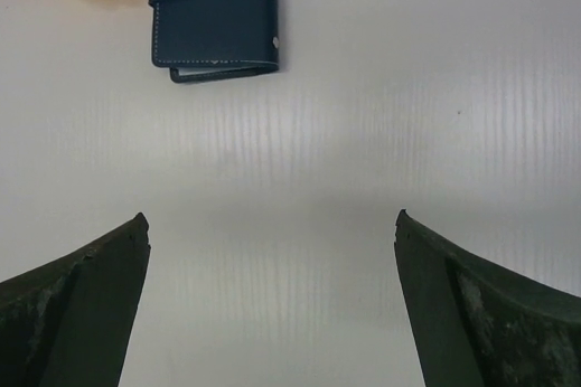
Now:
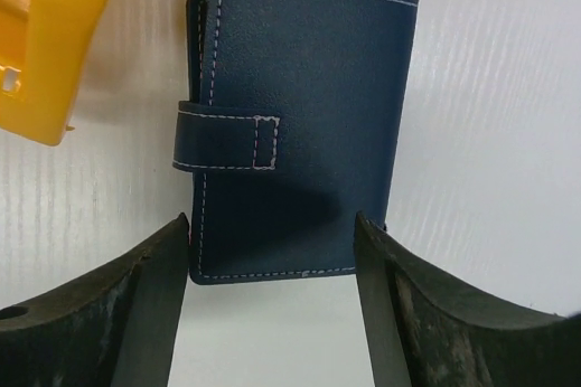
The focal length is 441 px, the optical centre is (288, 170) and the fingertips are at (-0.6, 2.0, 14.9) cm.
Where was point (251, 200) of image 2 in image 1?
[181, 15]
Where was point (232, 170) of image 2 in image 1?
out of view
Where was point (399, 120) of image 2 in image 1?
out of view
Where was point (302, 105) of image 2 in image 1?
out of view
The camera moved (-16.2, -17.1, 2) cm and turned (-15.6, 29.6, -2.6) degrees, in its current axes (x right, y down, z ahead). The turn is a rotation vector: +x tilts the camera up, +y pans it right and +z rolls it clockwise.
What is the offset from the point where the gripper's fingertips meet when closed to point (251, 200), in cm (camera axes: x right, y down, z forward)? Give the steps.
Match in image 1: (181, 15)
Lens distortion: small
Corrected for the turn = (181, 15) rotated by (15.6, -29.6, 2.6) degrees = (-171, -252)
Shift in y = -252 - 200 = -452 px
Pixels from centre = -252 - 170 = -422 px
Depth = (focal length · move down - pixels from centre · move ahead) / shift = (441 · (-17.1) - (-422) · 2) / (-452) = (-7541.1 - (-844)) / (-452) = -6697.1 / (-452) = 14.8 cm
Right of the camera = (x - centre x) · depth / focal length = (251 - 288) · 14.8 / 441 = -1.2 cm
Down from the camera = (y - centre y) · depth / focal length = (200 - 170) · 14.8 / 441 = 1.0 cm
From the fingertips = (right, down, depth) - fingertips = (-1.2, 1.0, 14.8) - (-0.6, 2.0, 14.9) = (-0.6, -1.0, -0.1) cm
Between the fingers? maybe
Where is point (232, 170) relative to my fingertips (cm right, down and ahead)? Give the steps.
Match in image 1: out of view, so can't triangulate
Depth by eye ≈ 14.1 cm
Right of the camera = (x - centre x) · depth / focal length = (232 - 288) · 14.1 / 441 = -1.8 cm
Down from the camera = (y - centre y) · depth / focal length = (170 - 170) · 14.1 / 441 = 0.0 cm
From the fingertips = (right, down, depth) - fingertips = (-1.8, 0.0, 14.1) - (-0.6, 2.0, 14.9) = (-1.2, -2.0, -0.8) cm
Between the fingers? no
